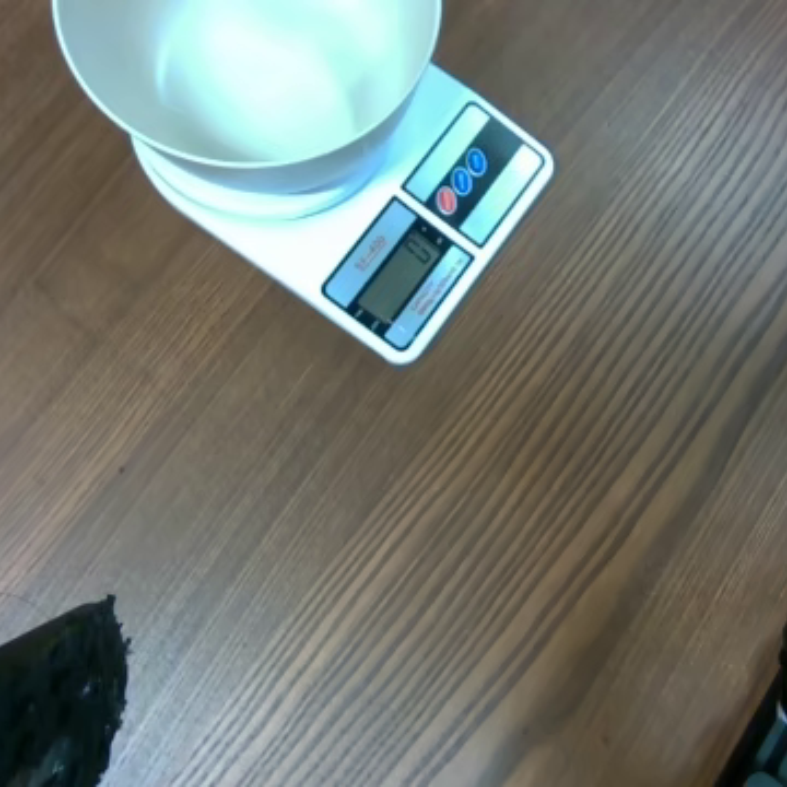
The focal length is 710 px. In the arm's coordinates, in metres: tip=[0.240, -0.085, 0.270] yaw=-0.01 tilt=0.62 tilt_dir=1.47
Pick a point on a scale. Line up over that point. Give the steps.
Scale: at (377, 243)
Spot straight below the gripper: (430, 546)
Gap right in the image ~ -0.032 m
Gap up in the image ~ 0.159 m
Image right, in the arm's axes = (cos(yaw), sin(yaw)) = (cos(-0.01), sin(-0.01)) = (1.000, -0.010)
Image up, in the arm's axes = (-sin(yaw), cos(yaw)) = (0.010, 1.000)
Move = gap right * image right + gap up * image up = -0.032 * (1.000, -0.010) + 0.159 * (0.010, 1.000) = (-0.030, 0.159) m
Target = tip + move = (0.240, -0.085) + (-0.030, 0.159) = (0.210, 0.074) m
Distance to move = sqrt((-0.030)**2 + 0.159**2) = 0.162 m
Already lined up (within 0.02 m)? 0.162 >= 0.02, so no
